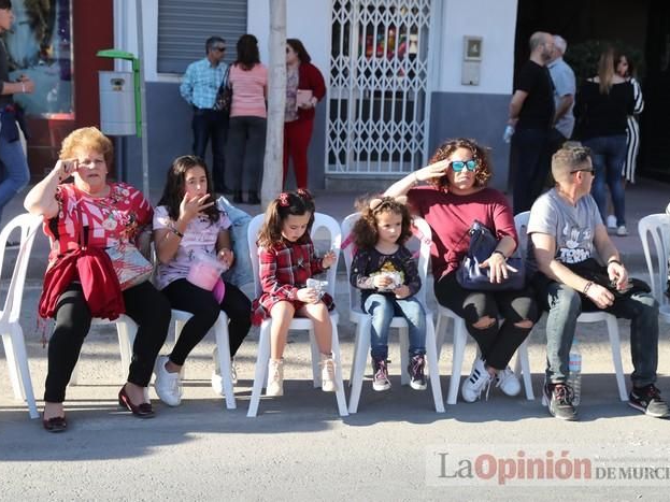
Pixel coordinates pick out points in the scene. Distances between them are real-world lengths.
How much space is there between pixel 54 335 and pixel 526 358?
231 centimetres

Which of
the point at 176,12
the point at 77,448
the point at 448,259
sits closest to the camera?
the point at 77,448

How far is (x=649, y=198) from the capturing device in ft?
37.4

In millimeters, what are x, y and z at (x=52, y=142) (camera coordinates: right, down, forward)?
(-3073, -1180, 10446)

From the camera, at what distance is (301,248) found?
466cm

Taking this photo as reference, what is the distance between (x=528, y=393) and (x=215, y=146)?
5788 millimetres

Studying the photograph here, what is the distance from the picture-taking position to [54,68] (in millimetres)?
10438

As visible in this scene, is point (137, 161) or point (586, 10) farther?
point (586, 10)

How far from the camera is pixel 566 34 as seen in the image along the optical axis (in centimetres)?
1356

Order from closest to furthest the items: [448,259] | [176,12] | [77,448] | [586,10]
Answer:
[77,448] < [448,259] < [176,12] < [586,10]

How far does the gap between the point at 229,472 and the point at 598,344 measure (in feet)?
9.36

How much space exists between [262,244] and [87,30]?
6.40 metres

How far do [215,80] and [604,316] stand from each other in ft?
19.1

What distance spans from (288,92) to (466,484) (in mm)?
6189

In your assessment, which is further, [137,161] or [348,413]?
[137,161]

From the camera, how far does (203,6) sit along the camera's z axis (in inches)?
394

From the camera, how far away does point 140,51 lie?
768 centimetres

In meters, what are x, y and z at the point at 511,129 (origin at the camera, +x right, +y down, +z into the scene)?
(1.51, -1.04, 8.27)

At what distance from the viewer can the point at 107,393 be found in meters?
4.73

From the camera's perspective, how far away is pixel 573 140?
10.7 metres

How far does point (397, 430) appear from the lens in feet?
14.4

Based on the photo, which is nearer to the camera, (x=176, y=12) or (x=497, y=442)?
(x=497, y=442)

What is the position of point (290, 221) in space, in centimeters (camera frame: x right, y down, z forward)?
(-21, -14, 455)
